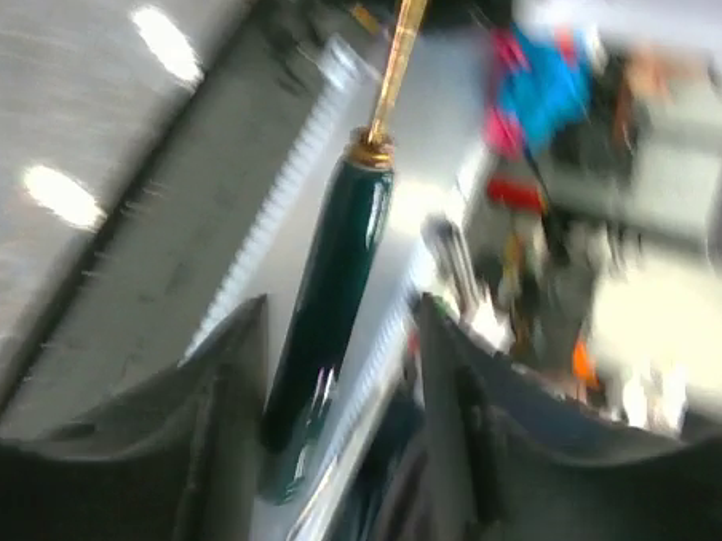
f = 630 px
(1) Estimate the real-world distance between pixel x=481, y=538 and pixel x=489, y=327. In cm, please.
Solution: Around 97.9 cm, point to point.
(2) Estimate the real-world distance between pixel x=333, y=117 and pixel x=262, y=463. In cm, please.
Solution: Around 40.7 cm, point to point.
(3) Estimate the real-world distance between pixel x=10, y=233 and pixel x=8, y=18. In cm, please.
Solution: Around 9.5 cm, point to point.
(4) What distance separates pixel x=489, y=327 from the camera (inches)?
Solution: It's 41.2 in away.
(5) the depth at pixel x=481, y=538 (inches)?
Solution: 3.5 in, roughly.
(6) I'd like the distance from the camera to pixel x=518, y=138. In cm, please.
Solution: It's roughly 96.6 cm from the lens.
